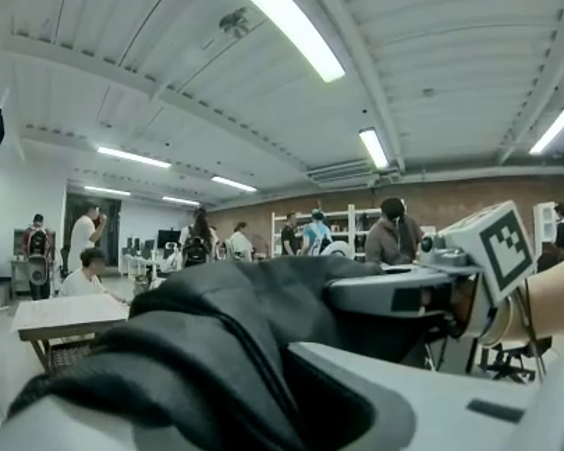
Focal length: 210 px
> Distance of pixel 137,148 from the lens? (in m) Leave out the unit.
3.266
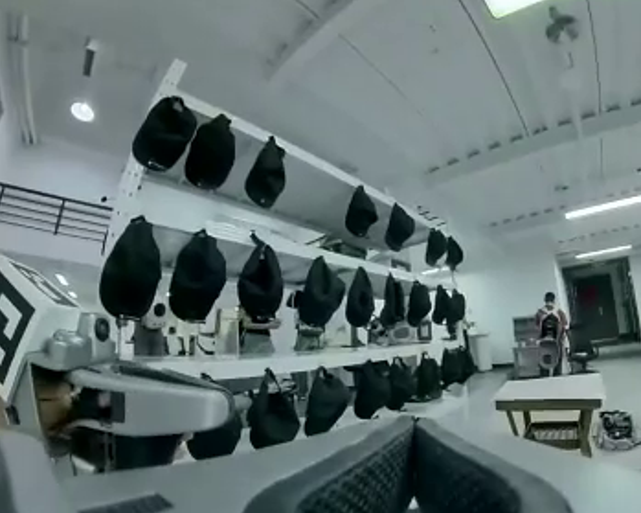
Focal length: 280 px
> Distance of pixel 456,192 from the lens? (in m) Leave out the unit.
3.171
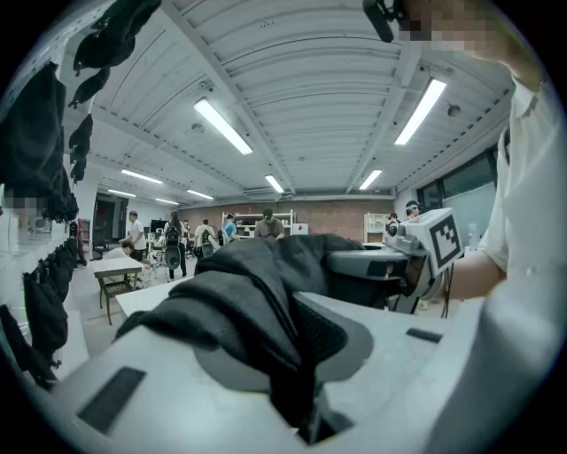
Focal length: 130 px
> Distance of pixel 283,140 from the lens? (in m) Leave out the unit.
2.244
